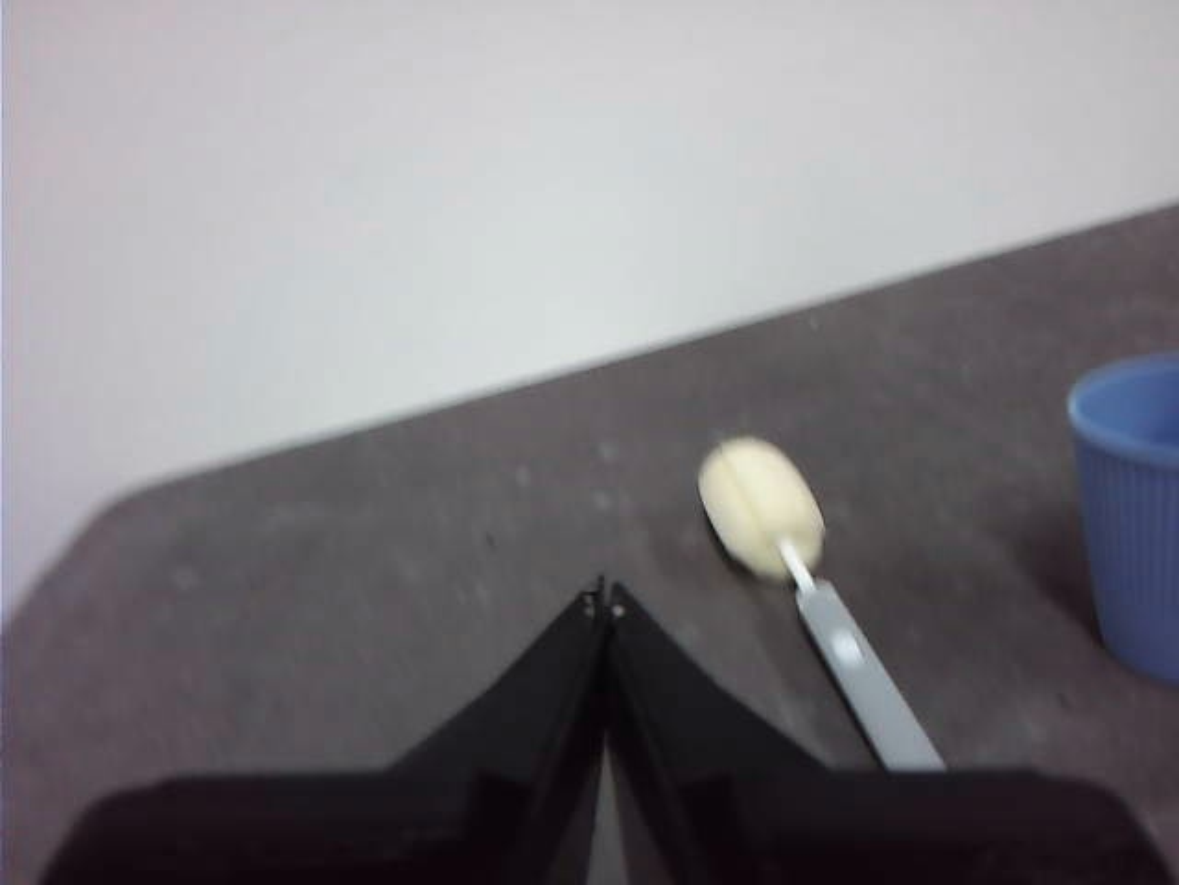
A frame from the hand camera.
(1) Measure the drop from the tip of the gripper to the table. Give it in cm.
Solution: 18 cm.
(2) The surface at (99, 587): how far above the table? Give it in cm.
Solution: 0 cm.
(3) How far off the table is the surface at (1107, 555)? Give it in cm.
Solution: 5 cm.
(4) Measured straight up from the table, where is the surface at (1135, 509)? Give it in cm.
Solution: 8 cm.
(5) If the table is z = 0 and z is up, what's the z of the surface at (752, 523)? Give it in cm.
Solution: 4 cm.
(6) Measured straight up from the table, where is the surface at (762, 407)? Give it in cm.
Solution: 0 cm.
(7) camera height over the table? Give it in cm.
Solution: 26 cm.
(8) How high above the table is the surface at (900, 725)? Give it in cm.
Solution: 2 cm.
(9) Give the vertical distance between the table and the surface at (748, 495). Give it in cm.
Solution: 4 cm.
